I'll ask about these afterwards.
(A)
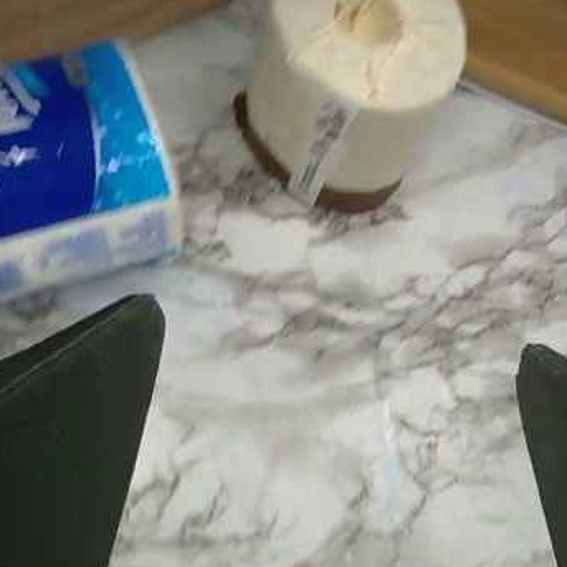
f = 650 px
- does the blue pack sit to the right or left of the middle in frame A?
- Left
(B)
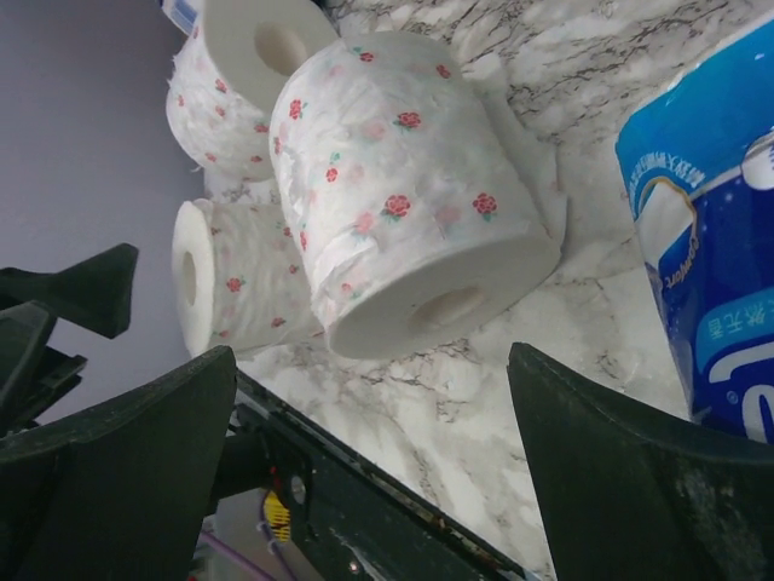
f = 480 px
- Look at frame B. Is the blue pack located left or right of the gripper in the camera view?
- Right
